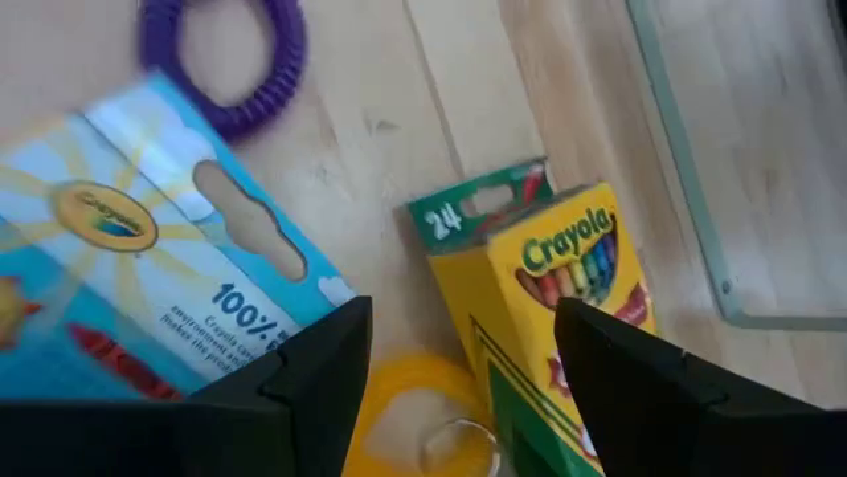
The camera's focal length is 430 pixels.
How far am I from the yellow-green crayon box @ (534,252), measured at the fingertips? 0.026 m
